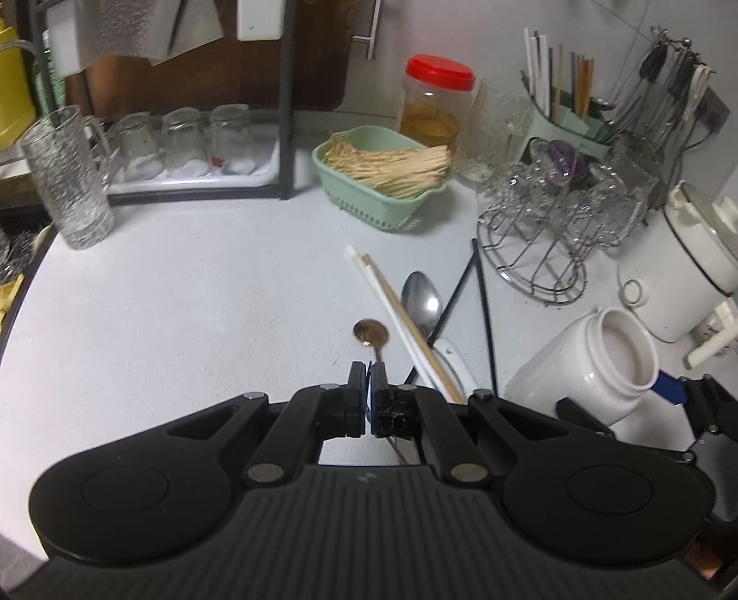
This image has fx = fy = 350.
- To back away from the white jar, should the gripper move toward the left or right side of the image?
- left
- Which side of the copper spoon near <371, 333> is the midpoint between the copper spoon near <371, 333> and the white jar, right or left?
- right
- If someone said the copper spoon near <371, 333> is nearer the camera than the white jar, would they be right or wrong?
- wrong
